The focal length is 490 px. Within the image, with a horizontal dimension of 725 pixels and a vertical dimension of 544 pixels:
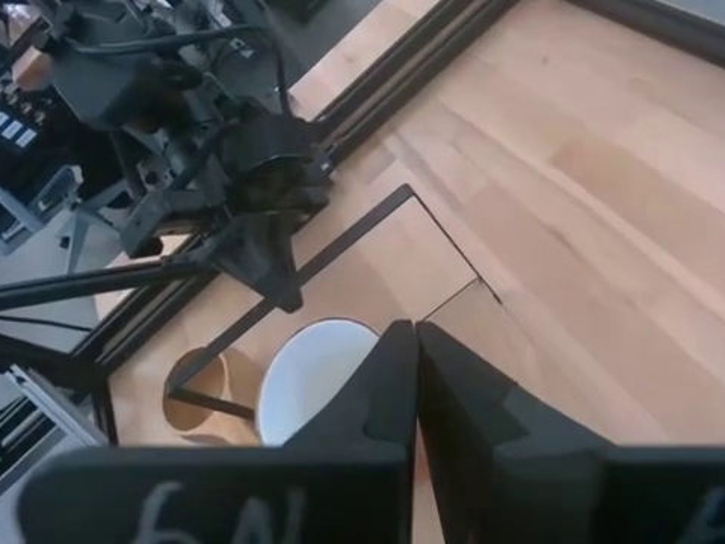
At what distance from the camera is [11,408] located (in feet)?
2.28

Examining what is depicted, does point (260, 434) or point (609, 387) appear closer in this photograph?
point (260, 434)

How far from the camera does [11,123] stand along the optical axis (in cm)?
173.2

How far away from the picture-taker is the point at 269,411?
0.29 meters

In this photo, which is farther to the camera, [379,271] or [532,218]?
[379,271]

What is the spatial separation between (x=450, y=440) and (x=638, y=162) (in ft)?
1.35

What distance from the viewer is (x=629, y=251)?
0.38 m

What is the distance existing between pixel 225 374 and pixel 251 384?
2.9cm

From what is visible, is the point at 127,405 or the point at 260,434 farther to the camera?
the point at 127,405

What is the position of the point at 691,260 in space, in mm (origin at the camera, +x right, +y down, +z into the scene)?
(242, -8, 355)

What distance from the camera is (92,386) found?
640mm

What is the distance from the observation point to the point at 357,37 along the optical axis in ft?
2.20

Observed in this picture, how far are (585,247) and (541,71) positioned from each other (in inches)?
8.17

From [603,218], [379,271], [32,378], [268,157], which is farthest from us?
[32,378]

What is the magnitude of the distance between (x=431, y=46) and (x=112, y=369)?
22.59 inches

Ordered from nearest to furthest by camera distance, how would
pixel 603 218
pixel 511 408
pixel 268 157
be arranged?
1. pixel 511 408
2. pixel 268 157
3. pixel 603 218

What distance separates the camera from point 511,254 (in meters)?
0.43

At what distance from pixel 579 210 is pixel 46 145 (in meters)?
2.04

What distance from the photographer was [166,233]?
32.5 cm

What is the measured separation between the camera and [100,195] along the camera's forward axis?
2.51 metres

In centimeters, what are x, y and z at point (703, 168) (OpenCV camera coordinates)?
(26.7, -8.1, 37.7)

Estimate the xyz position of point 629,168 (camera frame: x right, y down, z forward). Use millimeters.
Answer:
(225, -87, 407)
